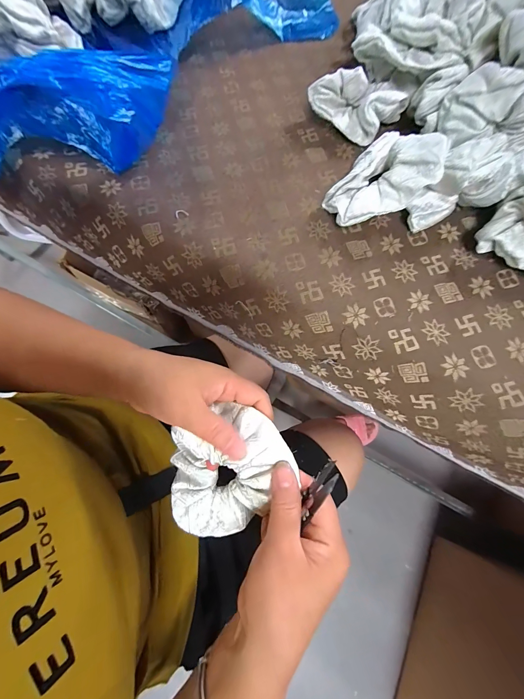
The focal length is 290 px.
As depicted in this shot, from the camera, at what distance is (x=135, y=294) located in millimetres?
1017

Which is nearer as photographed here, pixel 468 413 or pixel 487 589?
pixel 468 413

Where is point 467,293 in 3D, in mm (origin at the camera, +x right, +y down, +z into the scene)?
(196, -54, 272)

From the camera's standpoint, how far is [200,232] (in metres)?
0.283

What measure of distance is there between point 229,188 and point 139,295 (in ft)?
2.693

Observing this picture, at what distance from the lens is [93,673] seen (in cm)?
15.5

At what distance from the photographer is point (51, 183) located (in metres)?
0.314

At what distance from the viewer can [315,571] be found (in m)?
0.176

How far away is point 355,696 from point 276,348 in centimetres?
105.6

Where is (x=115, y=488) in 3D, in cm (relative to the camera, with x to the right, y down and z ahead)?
(-13.3, 12.5, 25.8)

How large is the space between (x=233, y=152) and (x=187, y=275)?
0.504 feet

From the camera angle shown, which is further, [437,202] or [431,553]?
[431,553]

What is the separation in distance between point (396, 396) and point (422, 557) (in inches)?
33.30

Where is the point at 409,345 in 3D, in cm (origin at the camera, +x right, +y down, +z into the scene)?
(12.9, -0.4, 24.9)

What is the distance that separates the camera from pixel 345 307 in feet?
0.847

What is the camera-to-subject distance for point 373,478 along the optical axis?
900 mm

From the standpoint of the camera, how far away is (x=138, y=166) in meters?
0.314

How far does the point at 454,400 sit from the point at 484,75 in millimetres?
293

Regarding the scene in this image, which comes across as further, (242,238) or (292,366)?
(292,366)

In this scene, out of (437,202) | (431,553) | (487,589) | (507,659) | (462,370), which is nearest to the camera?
(462,370)

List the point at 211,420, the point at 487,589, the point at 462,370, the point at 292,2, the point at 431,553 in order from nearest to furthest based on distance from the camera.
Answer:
the point at 211,420, the point at 462,370, the point at 292,2, the point at 487,589, the point at 431,553

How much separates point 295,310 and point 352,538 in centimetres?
90.0

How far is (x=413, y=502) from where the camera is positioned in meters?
0.866
